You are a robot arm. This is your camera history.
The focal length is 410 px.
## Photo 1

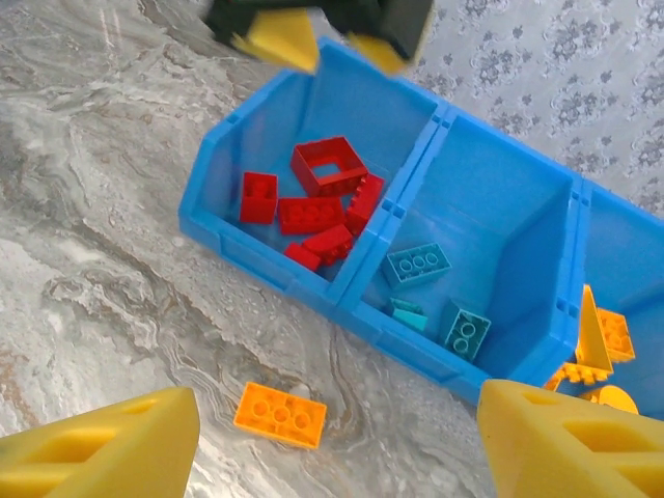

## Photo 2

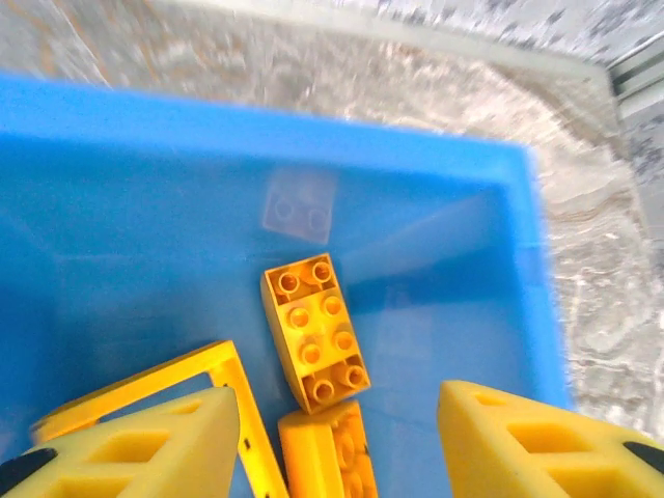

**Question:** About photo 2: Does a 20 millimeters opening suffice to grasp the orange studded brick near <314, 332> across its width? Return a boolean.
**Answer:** false

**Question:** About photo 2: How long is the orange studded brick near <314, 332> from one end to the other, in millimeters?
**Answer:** The real-world length of the orange studded brick near <314, 332> comes to approximately 63 millimeters.

